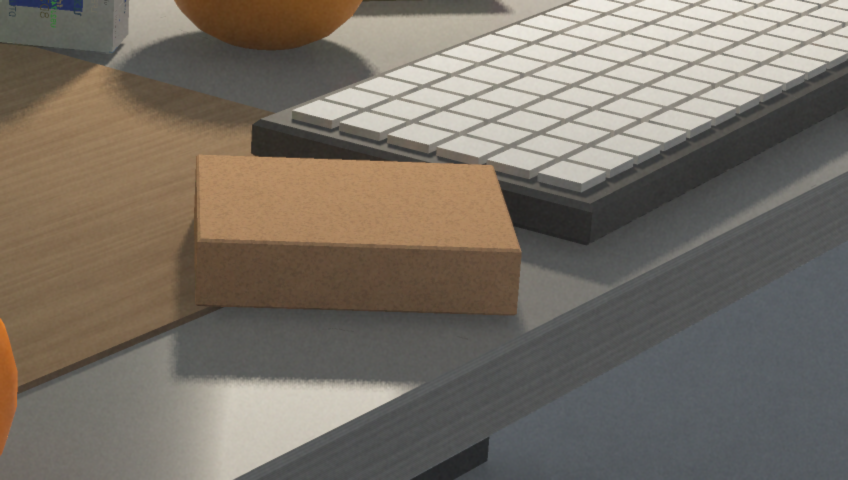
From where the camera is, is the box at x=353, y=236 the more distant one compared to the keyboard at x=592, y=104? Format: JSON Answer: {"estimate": false}
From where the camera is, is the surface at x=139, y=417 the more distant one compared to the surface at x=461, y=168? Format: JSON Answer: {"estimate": false}
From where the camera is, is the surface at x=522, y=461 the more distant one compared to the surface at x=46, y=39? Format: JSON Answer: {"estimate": true}
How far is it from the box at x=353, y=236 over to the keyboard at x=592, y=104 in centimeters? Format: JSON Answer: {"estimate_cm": 17.9}
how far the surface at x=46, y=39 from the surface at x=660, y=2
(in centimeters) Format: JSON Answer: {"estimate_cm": 24.2}
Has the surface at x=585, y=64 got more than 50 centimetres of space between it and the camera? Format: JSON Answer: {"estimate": true}
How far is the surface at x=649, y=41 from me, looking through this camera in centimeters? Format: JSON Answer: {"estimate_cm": 105.0}
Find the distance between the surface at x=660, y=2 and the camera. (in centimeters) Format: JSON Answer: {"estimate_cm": 110.5}
